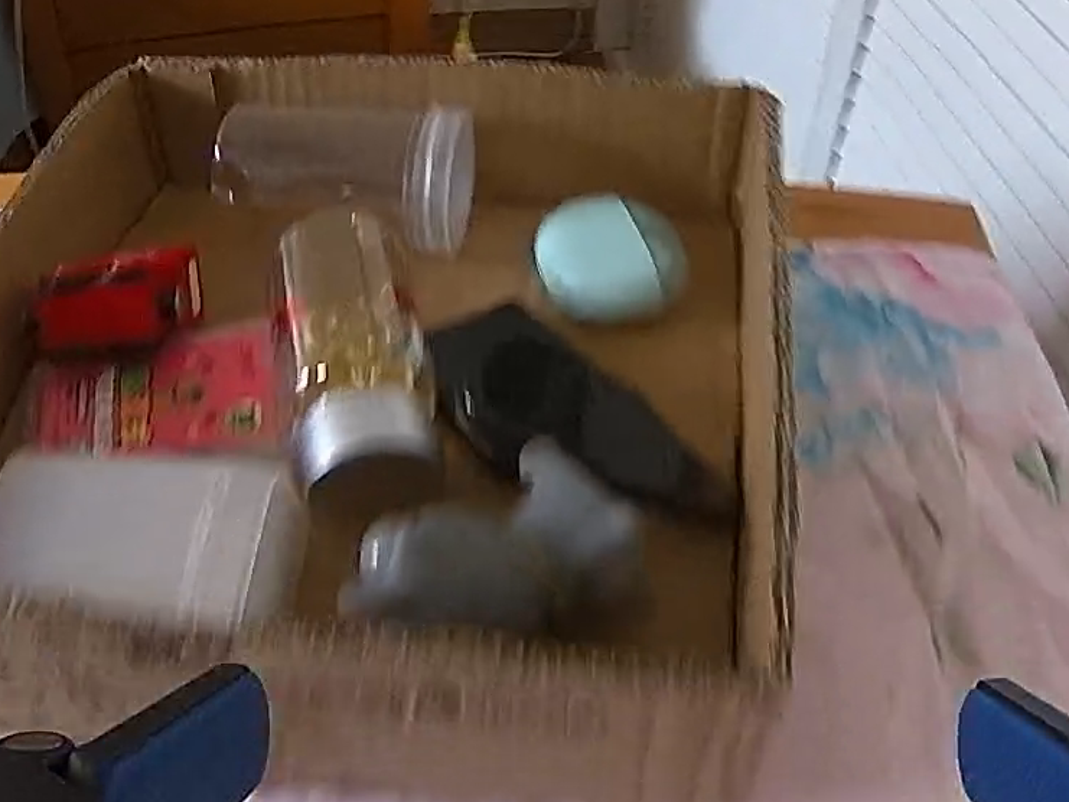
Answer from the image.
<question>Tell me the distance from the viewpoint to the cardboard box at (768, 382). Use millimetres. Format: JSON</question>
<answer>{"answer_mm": 277}</answer>
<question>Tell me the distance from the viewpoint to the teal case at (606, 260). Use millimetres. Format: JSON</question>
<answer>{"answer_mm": 359}</answer>
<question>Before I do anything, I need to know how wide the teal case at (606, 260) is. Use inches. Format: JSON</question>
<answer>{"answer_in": 2.1}</answer>
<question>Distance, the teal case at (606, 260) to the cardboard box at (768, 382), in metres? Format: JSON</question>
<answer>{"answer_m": 0.103}</answer>
